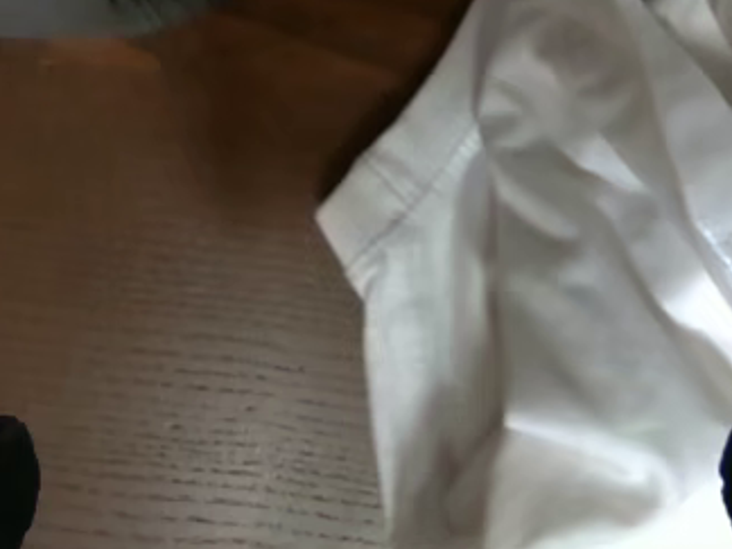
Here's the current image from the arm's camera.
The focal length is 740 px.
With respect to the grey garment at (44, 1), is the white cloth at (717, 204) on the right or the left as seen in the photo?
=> right
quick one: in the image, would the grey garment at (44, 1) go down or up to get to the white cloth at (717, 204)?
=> down
